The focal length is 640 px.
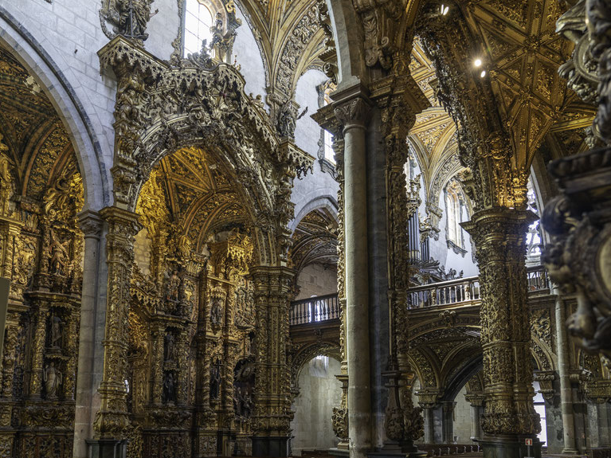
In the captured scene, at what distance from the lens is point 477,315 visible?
19.7 meters

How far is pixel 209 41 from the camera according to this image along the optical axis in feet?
59.9

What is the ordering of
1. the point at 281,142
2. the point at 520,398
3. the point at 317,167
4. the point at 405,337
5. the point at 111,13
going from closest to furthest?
the point at 405,337 → the point at 520,398 → the point at 111,13 → the point at 281,142 → the point at 317,167

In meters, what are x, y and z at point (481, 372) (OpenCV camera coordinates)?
(7.24, 5.90, 26.35)

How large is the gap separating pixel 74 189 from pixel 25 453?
6908 millimetres

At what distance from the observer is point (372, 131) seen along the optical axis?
829 centimetres

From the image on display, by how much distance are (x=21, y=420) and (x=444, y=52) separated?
1285 centimetres

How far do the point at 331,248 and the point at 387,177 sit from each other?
2018 cm

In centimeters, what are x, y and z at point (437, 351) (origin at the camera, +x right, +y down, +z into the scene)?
(508, 472, 2467)

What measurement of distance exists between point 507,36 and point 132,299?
1277 centimetres

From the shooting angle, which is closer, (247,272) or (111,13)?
(111,13)

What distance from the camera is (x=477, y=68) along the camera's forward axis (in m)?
12.9

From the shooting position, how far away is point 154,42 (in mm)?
16131

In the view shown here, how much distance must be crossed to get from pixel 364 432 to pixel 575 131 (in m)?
12.2

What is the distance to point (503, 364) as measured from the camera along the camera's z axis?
12139 millimetres

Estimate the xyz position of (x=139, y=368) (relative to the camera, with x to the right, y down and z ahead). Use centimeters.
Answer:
(-510, 429, 1990)

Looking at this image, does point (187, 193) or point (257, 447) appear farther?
point (187, 193)

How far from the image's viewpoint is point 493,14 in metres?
12.3

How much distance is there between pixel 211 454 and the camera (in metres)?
20.9

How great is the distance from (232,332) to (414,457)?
1607 centimetres

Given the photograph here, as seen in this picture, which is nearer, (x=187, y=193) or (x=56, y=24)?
(x=56, y=24)

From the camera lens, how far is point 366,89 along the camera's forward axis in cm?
826

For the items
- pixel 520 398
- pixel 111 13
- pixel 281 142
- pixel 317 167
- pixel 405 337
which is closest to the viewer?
pixel 405 337
